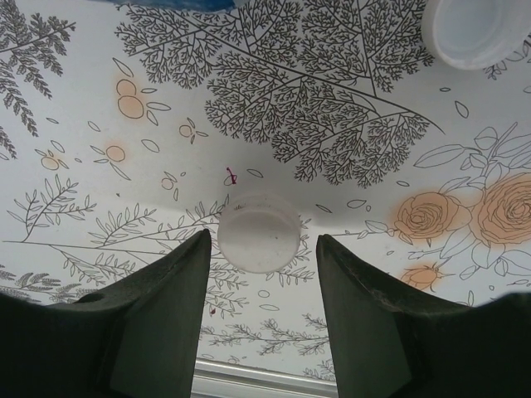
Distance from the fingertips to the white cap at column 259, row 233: 3 mm.
